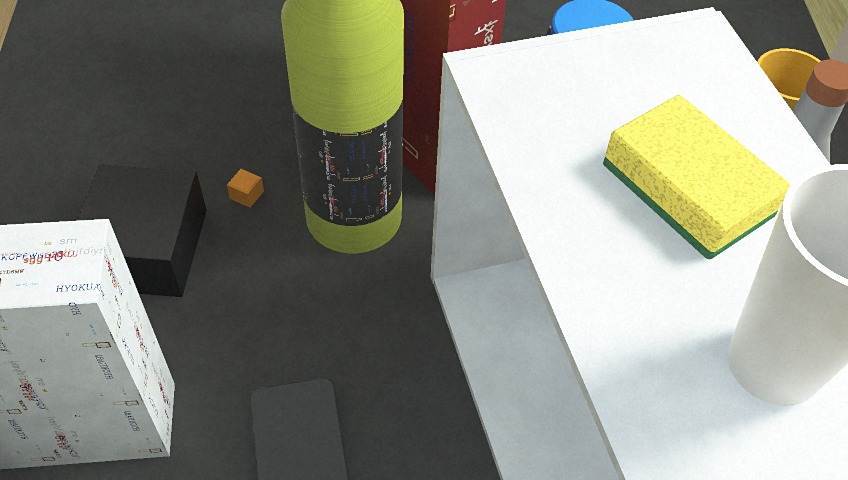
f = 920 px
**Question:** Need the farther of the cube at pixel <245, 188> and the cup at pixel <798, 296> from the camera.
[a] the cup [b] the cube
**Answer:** b

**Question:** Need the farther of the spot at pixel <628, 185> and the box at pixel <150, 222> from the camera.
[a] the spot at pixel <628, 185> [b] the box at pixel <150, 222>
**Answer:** b

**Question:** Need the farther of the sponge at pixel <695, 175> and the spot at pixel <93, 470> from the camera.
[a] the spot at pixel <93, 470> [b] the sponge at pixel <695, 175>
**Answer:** a

